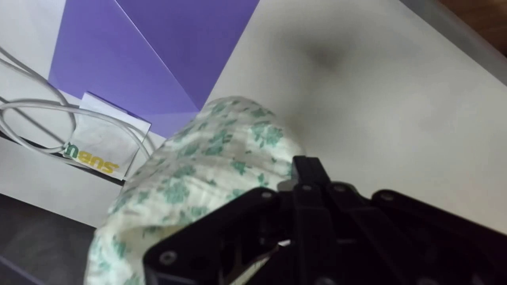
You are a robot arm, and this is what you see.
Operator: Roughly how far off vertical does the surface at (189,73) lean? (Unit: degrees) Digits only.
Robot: 90
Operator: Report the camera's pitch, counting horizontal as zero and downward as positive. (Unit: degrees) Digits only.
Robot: 59
